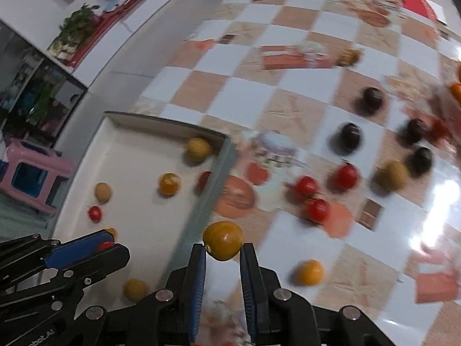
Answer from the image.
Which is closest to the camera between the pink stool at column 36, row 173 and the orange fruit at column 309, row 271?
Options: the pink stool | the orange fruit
the orange fruit
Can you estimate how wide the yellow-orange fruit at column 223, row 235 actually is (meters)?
0.020 m
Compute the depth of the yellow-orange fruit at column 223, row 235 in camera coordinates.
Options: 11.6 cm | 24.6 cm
11.6 cm
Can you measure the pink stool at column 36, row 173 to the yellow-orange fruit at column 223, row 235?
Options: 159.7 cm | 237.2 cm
159.7 cm
